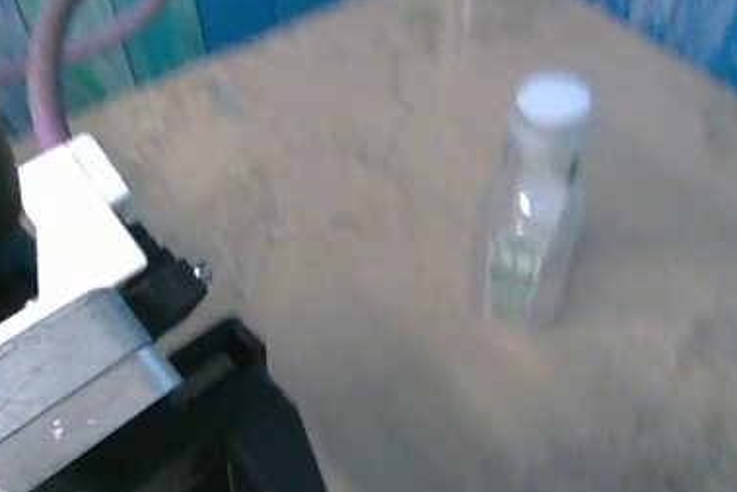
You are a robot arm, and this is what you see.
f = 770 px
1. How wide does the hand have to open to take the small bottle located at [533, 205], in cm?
Maybe 5.2 cm.
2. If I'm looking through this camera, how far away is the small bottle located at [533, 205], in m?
Depth: 0.420 m.
